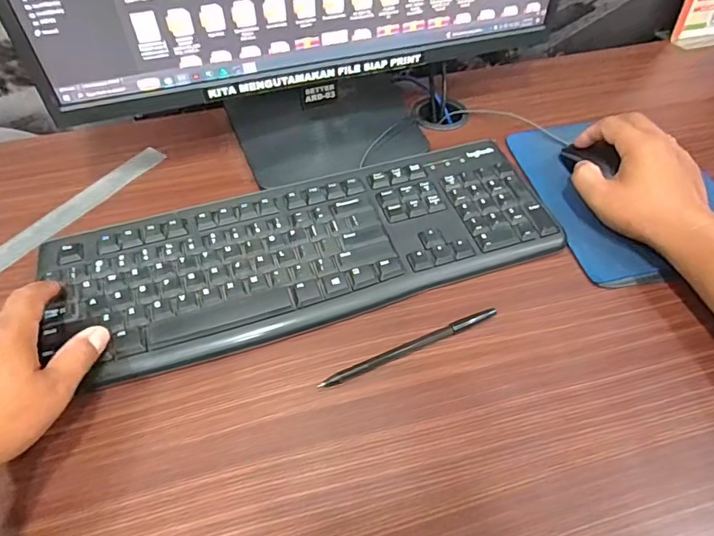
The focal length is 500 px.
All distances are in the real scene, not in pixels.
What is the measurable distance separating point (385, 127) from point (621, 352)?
322mm

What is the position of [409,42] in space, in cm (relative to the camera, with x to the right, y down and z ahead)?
(5.2, -22.3, 49.1)

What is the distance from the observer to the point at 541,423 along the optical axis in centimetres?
35.0

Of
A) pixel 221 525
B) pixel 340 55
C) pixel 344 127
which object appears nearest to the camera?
pixel 221 525

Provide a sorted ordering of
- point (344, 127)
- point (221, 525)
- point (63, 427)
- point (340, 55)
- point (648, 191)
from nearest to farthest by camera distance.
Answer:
1. point (221, 525)
2. point (63, 427)
3. point (648, 191)
4. point (340, 55)
5. point (344, 127)

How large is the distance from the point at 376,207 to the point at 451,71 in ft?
1.034

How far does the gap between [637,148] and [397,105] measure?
260mm

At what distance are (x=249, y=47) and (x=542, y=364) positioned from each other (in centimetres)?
36.6

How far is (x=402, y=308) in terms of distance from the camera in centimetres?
40.0

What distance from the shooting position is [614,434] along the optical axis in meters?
0.345

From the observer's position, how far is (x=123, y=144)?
554 mm

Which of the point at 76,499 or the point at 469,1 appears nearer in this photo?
the point at 76,499

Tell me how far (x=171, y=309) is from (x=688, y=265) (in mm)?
407

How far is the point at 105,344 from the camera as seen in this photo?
1.158 ft

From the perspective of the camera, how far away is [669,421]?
1.141ft

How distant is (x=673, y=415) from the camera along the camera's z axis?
35.1 centimetres

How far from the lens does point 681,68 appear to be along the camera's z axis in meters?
0.666

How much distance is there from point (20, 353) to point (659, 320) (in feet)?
1.501

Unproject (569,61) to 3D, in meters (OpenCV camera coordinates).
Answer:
(0.291, -0.283, 0.678)

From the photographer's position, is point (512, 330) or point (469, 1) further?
point (469, 1)

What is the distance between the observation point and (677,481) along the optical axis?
1.059 ft

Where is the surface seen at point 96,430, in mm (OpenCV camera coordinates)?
(-182, 114, 347)

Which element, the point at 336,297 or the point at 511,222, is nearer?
the point at 336,297
